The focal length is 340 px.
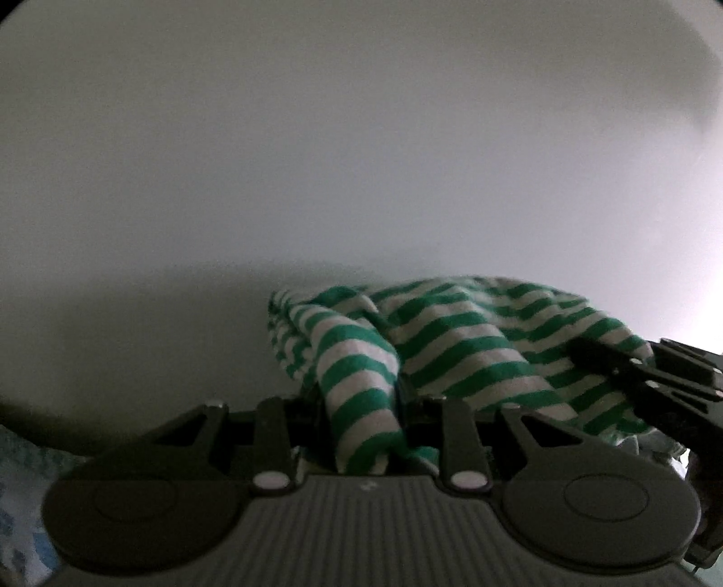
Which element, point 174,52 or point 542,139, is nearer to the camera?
point 174,52

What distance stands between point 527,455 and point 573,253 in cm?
33.4

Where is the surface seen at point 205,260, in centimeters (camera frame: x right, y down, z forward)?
(-13.2, -3.5, 24.6)

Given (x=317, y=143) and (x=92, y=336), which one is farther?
(x=92, y=336)

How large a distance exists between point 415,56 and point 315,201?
0.13m

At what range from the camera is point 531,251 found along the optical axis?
313 millimetres

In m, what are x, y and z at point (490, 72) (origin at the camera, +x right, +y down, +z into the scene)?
(0.094, -0.181, 0.207)

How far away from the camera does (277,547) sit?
0.04 meters

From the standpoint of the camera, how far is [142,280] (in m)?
0.24

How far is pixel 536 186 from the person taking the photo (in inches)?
10.79

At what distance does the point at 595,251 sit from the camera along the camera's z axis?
337 millimetres

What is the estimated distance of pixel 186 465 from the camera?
6.1 cm

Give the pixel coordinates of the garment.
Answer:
(452, 343)

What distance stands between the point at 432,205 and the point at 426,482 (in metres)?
0.24

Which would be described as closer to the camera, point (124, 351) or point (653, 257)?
point (124, 351)

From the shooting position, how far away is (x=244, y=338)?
0.30 metres

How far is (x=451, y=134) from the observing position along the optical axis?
234mm

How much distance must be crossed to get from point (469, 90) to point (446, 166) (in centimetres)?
6.6
